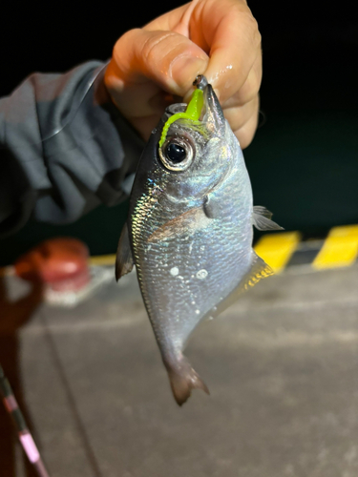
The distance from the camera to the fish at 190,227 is 244 mm.
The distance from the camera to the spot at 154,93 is 282 mm.
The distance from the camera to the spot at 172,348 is 267 mm.
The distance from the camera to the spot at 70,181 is 336 mm.
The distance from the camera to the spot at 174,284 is 256 mm.
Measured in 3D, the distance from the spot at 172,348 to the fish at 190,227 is 63 mm.
